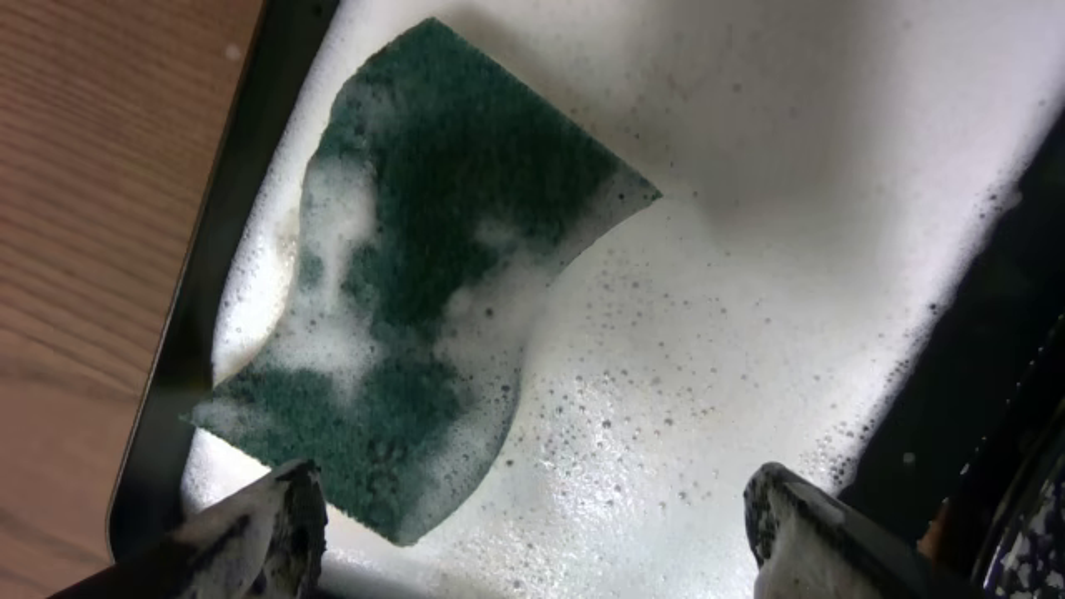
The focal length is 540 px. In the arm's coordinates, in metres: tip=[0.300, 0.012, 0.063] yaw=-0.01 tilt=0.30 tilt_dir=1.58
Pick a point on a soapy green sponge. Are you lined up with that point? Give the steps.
Soapy green sponge: pixel (416, 285)
Spot straight below the gripper: (533, 374)
Gap right in the image ≈ -0.030 m
Gap up in the image ≈ 0.031 m
Image right, in the arm's axes = (cos(yaw), sin(yaw)) = (cos(-0.01), sin(-0.01)) = (1.000, -0.010)
Image up, in the arm's axes = (-sin(yaw), cos(yaw)) = (0.010, 1.000)
Move = gap right × image right + gap up × image up = -0.030 × (1.000, -0.010) + 0.031 × (0.010, 1.000) = (-0.030, 0.031) m
Target = tip + move = (0.300, 0.012) + (-0.030, 0.031) = (0.270, 0.043) m
Length of the move = √((-0.030)² + 0.031²) = 0.043 m
Lined up (within 0.02 m)? 0.043 ≥ 0.02, so no
